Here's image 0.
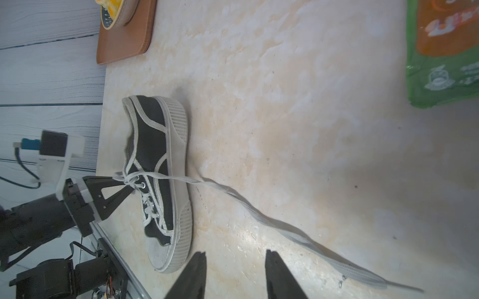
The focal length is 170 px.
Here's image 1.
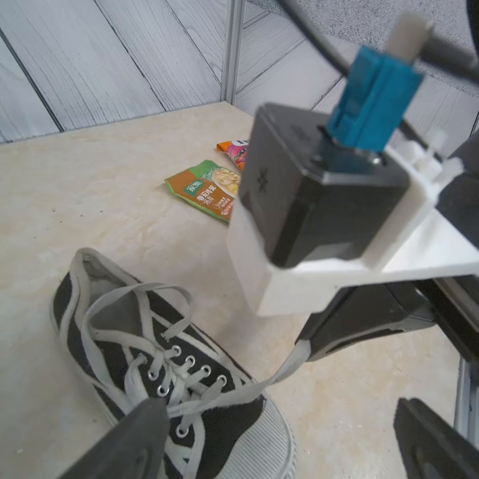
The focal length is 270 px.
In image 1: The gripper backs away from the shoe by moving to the right.
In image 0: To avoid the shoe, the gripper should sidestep right.
